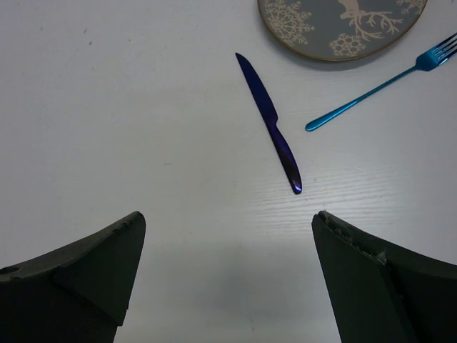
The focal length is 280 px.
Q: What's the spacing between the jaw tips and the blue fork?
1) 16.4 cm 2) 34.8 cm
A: 2) 34.8 cm
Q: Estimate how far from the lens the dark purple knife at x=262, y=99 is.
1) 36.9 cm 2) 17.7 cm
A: 1) 36.9 cm
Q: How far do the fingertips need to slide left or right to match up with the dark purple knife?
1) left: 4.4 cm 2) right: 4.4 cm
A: 2) right: 4.4 cm
